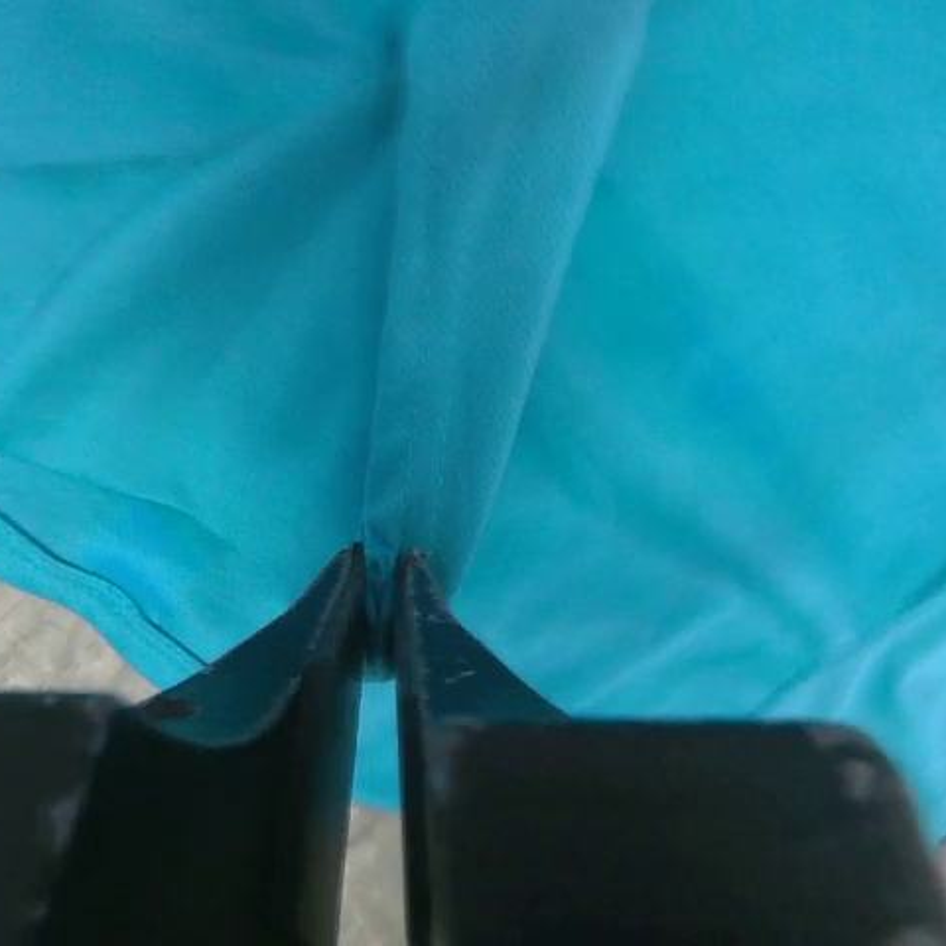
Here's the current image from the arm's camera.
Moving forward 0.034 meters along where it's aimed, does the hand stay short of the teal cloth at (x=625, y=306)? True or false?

true

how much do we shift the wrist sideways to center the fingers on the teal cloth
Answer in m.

right: 0.058

